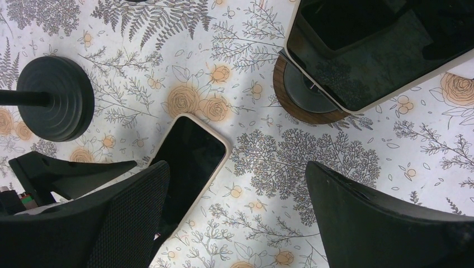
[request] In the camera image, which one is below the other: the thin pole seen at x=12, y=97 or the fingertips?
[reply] the fingertips
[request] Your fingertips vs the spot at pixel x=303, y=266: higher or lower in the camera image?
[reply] higher
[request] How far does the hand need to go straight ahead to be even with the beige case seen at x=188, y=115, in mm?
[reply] 110 mm
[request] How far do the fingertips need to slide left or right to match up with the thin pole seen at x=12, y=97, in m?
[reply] left: 0.253 m
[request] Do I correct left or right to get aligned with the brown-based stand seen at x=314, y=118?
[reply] right
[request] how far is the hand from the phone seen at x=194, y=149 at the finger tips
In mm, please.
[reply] 132 mm
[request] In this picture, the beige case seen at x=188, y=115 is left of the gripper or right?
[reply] left
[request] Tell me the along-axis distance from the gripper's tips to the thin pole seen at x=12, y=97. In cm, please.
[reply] 12.3 cm
